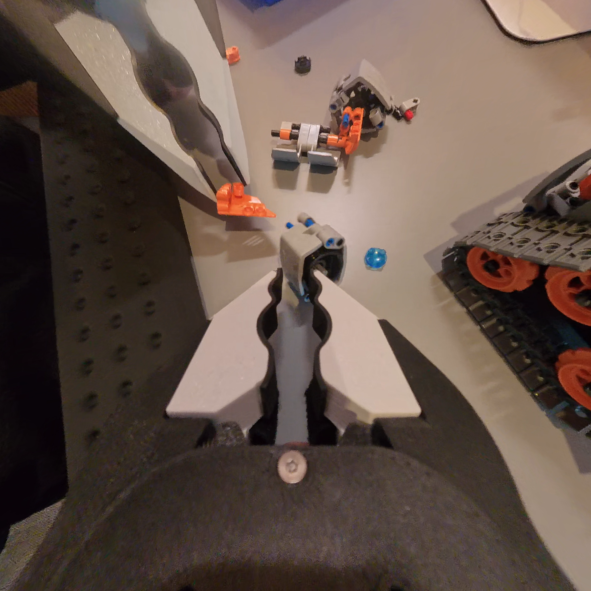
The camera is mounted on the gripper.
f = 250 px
The spot at pixel (207, 413) sits 6.3 cm from the camera.
The estimated depth of the spot at pixel (177, 4) from the camera is 12.6 cm.
From the viewpoint of this photo, the spot at pixel (237, 241) is 19.5 cm away.
The range from the camera to the spot at pixel (393, 452) is 5.2 cm.
In camera coordinates, the spot at pixel (302, 318) has a depth of 17.5 cm.
The distance between the lens and the spot at pixel (527, 464) is 14.3 cm.
From where the picture was taken, the spot at pixel (516, 482) is about 14.1 cm away.
The distance separating the spot at pixel (237, 241) and the spot at pixel (207, 413) is roughly 15.2 cm.
